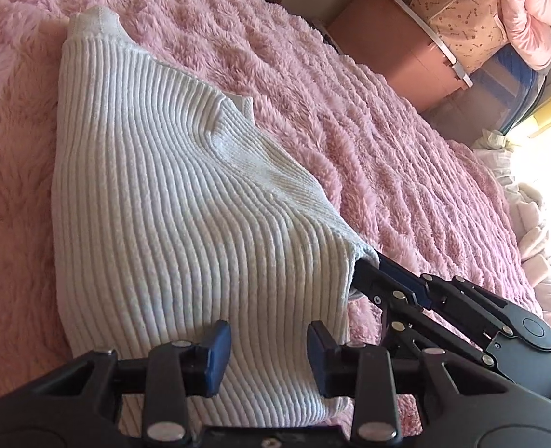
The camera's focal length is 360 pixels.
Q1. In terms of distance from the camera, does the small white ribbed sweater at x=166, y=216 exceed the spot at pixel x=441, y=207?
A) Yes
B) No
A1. B

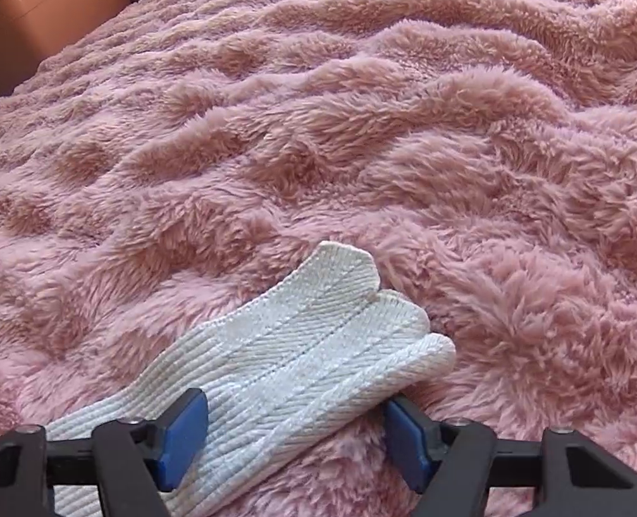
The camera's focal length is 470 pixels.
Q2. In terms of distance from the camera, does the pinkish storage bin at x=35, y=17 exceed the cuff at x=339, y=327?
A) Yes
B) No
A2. A

